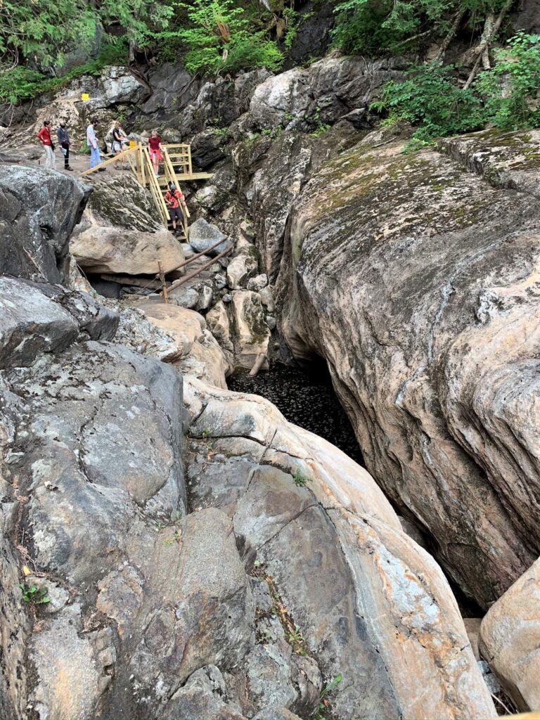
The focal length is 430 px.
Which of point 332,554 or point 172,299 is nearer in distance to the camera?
point 332,554

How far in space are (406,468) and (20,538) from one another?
619cm

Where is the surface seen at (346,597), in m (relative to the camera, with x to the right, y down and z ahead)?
(0.83, 2.59, 4.64)

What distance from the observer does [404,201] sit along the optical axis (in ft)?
31.8

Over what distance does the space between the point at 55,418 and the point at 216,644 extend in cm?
288

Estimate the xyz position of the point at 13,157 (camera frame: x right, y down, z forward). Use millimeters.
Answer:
(-8418, -6662, 13961)

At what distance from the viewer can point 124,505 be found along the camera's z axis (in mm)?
4340

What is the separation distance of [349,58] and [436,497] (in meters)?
17.0

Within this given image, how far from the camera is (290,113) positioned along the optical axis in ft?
58.3

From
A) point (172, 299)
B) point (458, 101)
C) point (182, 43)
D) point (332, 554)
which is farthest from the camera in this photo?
point (182, 43)

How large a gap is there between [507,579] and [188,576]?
16.5 ft

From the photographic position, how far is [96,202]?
1453 cm

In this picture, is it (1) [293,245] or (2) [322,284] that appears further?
(1) [293,245]

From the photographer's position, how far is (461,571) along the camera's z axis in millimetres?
7059

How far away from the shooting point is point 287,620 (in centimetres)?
439

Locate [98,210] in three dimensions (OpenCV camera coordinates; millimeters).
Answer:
(-5817, -5056, 14383)

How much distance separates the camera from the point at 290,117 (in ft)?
58.2

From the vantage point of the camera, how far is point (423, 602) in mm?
4875

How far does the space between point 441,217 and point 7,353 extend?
8059 mm

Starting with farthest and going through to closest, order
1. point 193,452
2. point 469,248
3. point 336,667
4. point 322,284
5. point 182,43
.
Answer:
point 182,43
point 322,284
point 469,248
point 193,452
point 336,667

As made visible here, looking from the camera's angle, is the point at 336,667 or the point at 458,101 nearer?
the point at 336,667

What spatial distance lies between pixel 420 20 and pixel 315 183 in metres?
7.72

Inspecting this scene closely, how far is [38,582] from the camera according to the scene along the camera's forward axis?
11.5 ft
